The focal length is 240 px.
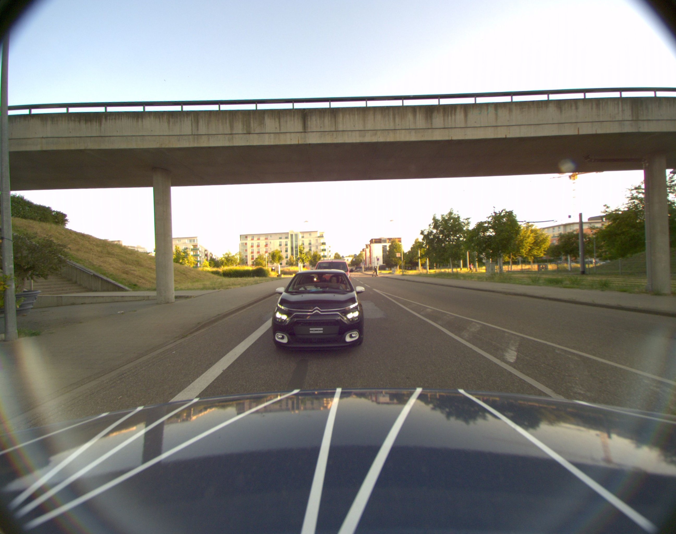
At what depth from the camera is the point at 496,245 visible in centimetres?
1932

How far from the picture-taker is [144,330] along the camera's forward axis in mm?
6096

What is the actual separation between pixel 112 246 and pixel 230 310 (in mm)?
22226

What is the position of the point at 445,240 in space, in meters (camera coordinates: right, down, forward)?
(12.10, -3.31, 27.17)

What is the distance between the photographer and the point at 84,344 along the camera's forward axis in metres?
5.15

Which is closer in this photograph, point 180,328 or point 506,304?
point 180,328

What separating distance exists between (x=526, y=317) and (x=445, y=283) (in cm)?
1293

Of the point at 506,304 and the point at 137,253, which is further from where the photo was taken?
the point at 137,253

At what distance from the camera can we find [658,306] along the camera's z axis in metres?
8.09

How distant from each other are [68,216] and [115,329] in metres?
24.0

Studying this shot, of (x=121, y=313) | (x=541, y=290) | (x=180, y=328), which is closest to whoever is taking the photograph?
(x=180, y=328)

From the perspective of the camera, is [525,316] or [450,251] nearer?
[525,316]

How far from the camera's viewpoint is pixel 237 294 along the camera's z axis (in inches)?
528

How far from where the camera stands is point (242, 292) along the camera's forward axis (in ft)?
47.0

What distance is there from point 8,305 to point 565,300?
55.9 ft

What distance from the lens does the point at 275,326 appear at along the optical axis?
4.12 metres

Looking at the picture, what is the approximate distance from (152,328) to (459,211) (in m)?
29.3

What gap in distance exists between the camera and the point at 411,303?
33.5ft

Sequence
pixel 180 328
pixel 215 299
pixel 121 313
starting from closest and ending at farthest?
1. pixel 180 328
2. pixel 121 313
3. pixel 215 299

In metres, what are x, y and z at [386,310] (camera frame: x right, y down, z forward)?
(1.77, 1.51, 8.88)

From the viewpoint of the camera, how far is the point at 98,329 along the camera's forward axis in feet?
20.5

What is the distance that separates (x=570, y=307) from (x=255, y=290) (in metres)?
15.5

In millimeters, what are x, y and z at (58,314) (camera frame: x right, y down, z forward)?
(-10779, 1708, 9121)
